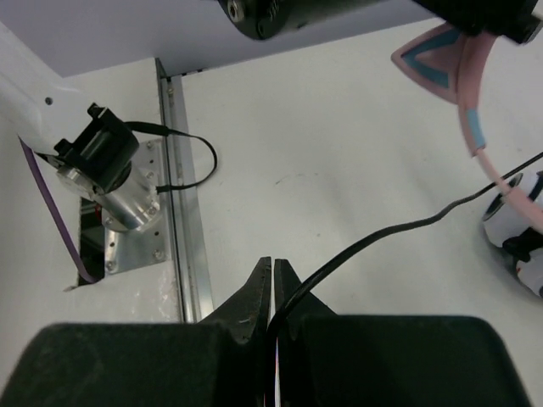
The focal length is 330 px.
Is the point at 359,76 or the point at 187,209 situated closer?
the point at 187,209

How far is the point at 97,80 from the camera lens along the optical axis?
1.918ft

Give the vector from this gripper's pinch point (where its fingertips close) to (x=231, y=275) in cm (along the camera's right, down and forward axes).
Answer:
(-5.3, 6.3, 26.5)

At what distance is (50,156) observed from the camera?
316 millimetres

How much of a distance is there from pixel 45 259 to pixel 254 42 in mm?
487

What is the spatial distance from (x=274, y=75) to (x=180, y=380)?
1.927 feet

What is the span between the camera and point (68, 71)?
1.925 feet

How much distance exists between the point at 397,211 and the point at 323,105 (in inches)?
8.16

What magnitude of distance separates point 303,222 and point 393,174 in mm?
143

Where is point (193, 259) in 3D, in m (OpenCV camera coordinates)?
(-0.106, 0.068, 0.429)

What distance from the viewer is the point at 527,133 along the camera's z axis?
468mm

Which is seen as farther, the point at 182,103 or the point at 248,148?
the point at 182,103

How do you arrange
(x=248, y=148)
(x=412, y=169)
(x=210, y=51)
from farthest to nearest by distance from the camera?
1. (x=210, y=51)
2. (x=248, y=148)
3. (x=412, y=169)

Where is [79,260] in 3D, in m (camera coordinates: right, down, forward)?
(-0.243, 0.068, 0.409)

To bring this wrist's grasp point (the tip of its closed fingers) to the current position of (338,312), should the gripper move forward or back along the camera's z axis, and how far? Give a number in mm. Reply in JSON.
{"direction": "forward", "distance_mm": 233}

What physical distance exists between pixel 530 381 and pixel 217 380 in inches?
16.97

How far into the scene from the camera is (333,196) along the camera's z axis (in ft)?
1.478

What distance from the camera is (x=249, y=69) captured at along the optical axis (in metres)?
0.579

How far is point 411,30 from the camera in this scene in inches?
23.05

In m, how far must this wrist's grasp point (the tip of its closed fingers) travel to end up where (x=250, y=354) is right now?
0.102

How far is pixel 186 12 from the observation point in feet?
1.765

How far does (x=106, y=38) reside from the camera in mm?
548

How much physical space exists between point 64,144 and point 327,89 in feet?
1.269

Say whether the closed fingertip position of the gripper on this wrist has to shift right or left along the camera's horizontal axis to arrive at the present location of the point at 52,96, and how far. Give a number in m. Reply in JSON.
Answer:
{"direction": "left", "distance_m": 0.194}

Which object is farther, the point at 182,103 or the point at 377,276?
the point at 182,103

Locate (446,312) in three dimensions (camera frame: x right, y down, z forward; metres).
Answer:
(0.192, 0.119, 0.371)

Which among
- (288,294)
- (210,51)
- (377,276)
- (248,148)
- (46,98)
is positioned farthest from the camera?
(210,51)
